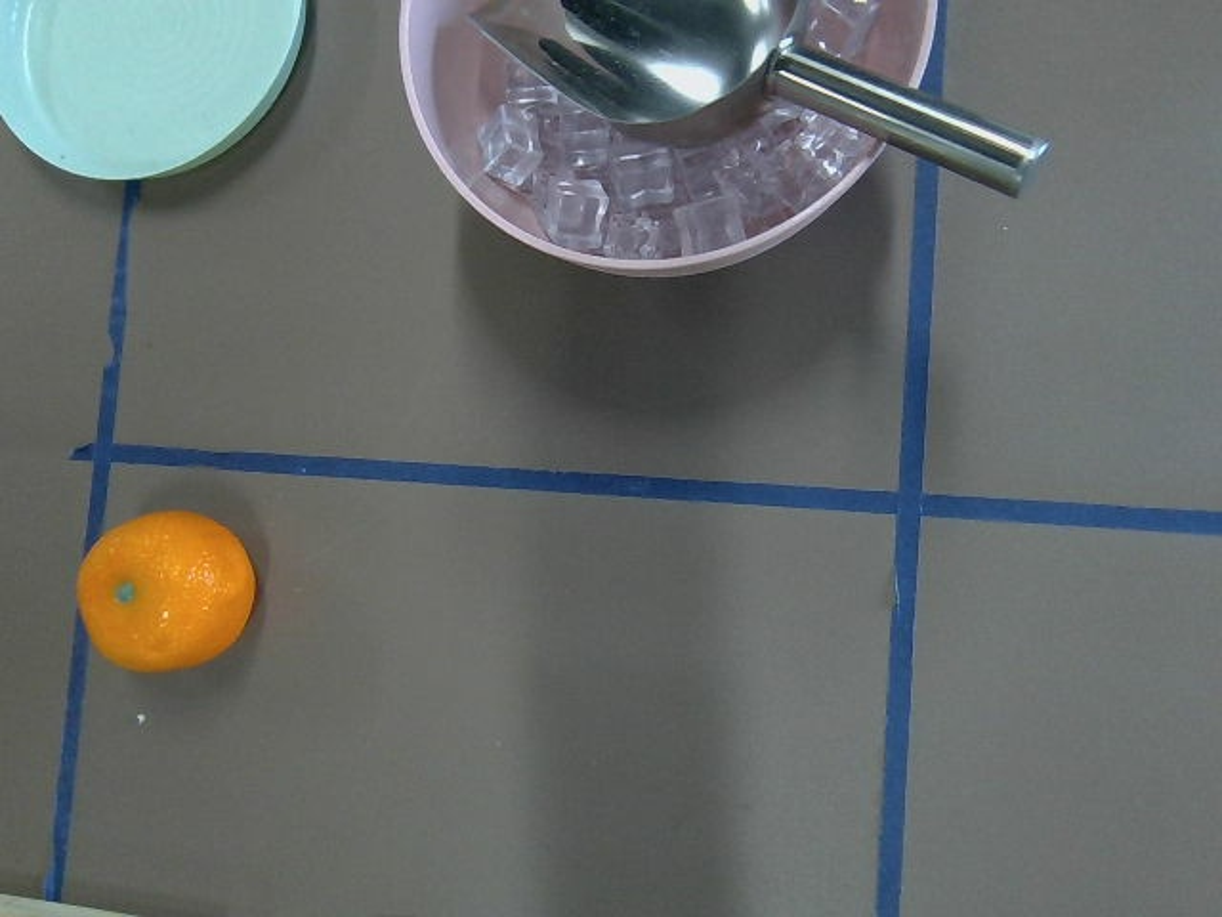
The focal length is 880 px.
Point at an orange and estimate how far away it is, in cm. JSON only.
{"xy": [167, 577], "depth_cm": 39.2}
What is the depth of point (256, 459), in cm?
44.4
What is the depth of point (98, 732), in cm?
44.7
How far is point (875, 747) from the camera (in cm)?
38.7
